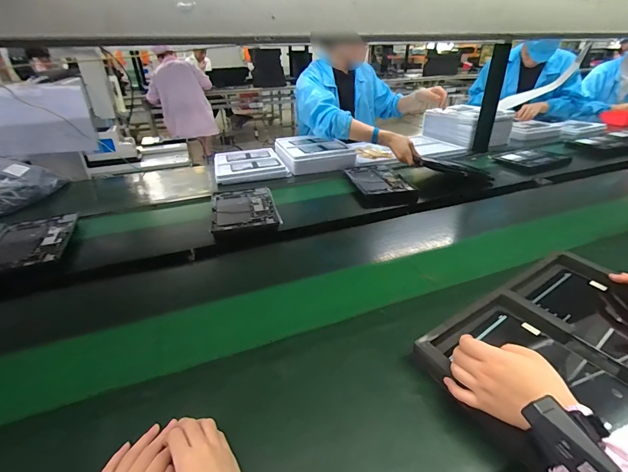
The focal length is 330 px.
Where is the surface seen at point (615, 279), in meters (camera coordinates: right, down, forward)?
(0.511, 0.073, 0.563)

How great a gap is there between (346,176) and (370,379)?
0.753 metres

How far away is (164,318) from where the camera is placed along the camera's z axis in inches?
22.53

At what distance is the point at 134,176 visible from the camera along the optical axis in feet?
4.340

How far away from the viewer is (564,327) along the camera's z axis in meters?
0.504

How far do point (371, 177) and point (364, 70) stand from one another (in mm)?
625

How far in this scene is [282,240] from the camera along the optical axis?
2.606 feet

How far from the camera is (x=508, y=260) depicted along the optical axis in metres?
0.714

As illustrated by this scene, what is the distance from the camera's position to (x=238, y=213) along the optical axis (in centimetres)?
88.5

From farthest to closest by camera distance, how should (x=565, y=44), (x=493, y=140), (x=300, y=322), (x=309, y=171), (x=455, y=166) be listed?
1. (x=565, y=44)
2. (x=493, y=140)
3. (x=309, y=171)
4. (x=455, y=166)
5. (x=300, y=322)

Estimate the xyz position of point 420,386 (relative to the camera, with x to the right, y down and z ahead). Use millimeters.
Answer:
(143, 201, 445)

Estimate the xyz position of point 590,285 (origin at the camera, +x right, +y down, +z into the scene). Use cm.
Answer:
(50.3, 9.0, 60.7)

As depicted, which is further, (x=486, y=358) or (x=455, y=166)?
(x=455, y=166)

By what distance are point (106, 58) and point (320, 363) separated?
57.76 inches

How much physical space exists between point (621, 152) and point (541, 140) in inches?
10.82

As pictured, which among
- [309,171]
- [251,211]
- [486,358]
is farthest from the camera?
[309,171]

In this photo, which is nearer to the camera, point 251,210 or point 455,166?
point 251,210

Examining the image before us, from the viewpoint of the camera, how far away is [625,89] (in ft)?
6.407

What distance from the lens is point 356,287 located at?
0.641 meters

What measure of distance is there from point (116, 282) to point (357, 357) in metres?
0.526

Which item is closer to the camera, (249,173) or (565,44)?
(249,173)

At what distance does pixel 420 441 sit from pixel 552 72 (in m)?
1.905

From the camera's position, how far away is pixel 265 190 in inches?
39.11
